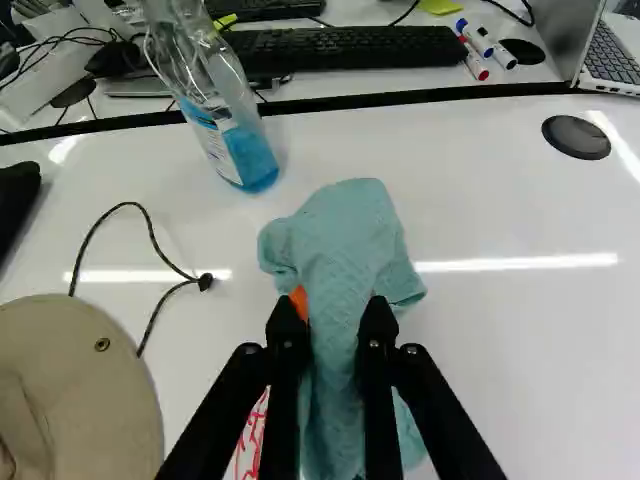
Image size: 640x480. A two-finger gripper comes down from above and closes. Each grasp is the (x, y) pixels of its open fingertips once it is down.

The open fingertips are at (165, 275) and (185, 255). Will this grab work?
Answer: Yes

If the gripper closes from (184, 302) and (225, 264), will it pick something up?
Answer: Yes

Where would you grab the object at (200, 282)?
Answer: [[174, 284], [194, 264]]

